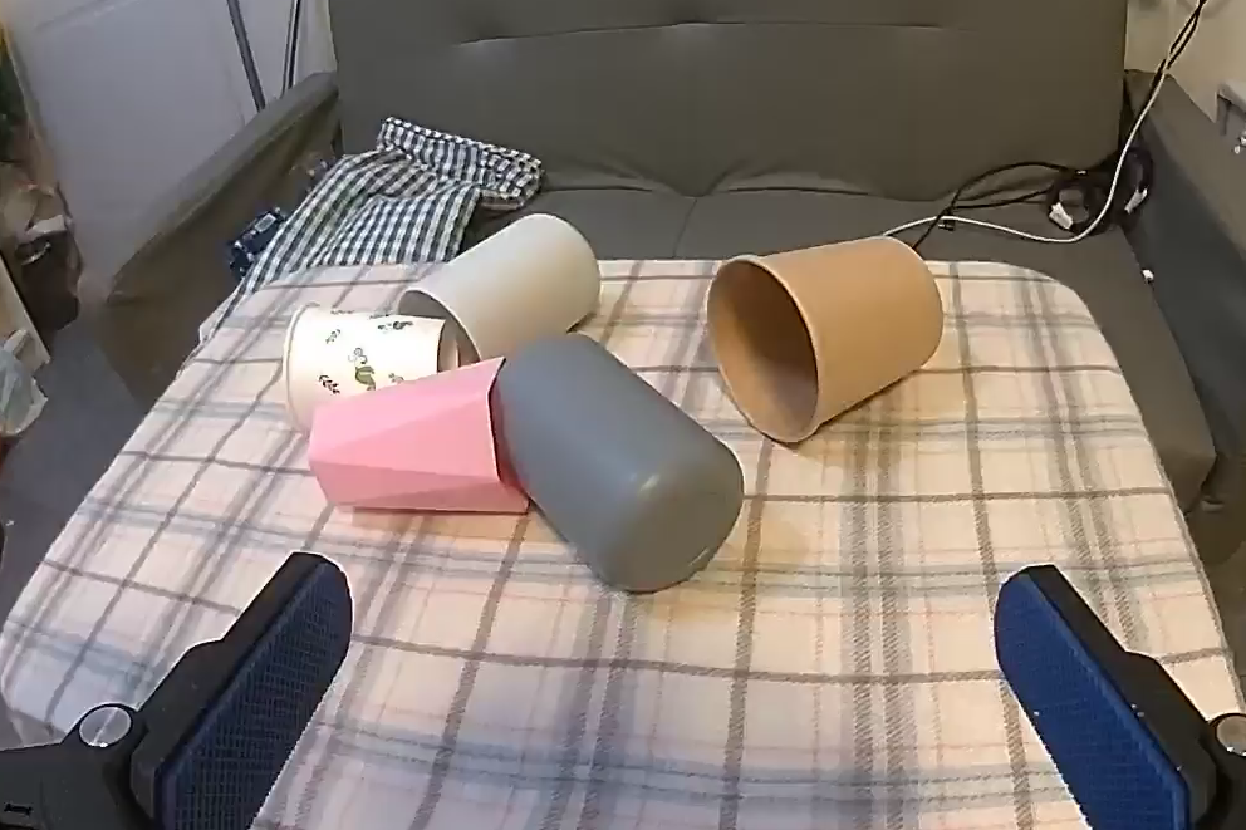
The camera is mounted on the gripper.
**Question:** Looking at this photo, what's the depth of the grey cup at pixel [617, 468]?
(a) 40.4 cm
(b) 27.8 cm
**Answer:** (b)

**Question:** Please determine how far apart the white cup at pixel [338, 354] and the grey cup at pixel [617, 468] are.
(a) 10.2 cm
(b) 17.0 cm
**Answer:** (b)

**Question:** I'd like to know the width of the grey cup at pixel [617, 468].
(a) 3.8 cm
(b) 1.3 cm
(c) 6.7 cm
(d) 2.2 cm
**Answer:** (c)

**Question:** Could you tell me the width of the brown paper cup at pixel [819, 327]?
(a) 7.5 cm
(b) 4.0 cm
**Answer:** (a)

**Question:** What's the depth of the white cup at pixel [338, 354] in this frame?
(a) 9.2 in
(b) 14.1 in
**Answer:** (b)

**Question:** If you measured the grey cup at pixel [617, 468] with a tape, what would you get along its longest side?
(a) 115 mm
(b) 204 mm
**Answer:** (a)

